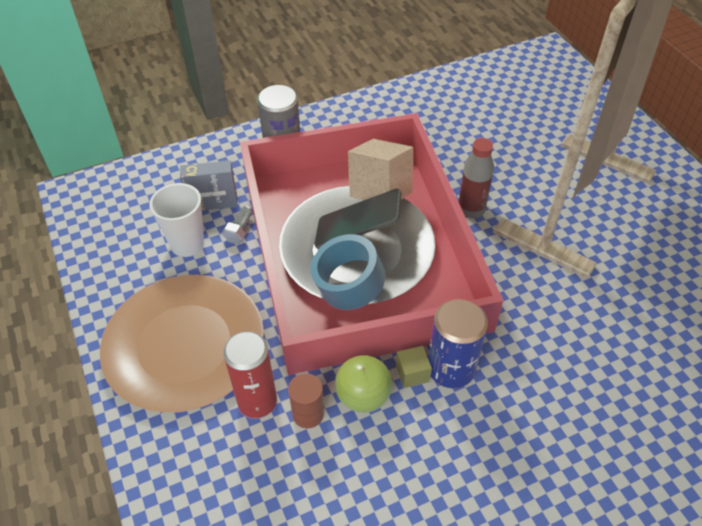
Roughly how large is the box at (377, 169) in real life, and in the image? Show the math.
True size ≈ 9.9 cm
Endpoints: (349, 169), (412, 169)
Apparent size = 412 - 349 = 63 px
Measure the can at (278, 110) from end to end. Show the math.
True size ≈ 8.1 cm
Endpoints: (275, 85), (282, 134)
Apparent size = √((282 - 275)² + (134 - 85)²) = 49 px
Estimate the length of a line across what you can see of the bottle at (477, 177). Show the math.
True size ≈ 4.4 cm
Endpoints: (462, 175), (491, 180)
Apparent size = √((491 - 462)² + (180 - 175)²) = 29 px
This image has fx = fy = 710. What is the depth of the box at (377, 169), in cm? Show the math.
Distance from the camera = focal length · true size / apparent size = 710 · 9.9 / 63 = 111.6 cm
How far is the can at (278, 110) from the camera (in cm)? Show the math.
Distance from the camera = focal length · true size / apparent size = 710 · 8.1 / 49 = 117.4 cm
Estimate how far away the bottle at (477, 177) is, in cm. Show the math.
Distance from the camera = focal length · true size / apparent size = 710 · 4.4 / 29 = 107.7 cm
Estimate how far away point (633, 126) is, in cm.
129.1
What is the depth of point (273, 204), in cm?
117.1
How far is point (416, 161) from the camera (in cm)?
122.3
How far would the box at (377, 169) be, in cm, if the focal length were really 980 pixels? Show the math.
Distance from the camera = focal length · true size / apparent size = 980 · 9.9 / 63 = 154.0 cm
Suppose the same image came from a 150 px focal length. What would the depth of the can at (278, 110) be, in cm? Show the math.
Distance from the camera = focal length · true size / apparent size = 150 · 8.1 / 49 = 24.8 cm
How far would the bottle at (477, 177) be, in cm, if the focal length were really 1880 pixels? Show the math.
Distance from the camera = focal length · true size / apparent size = 1880 · 4.4 / 29 = 285.2 cm
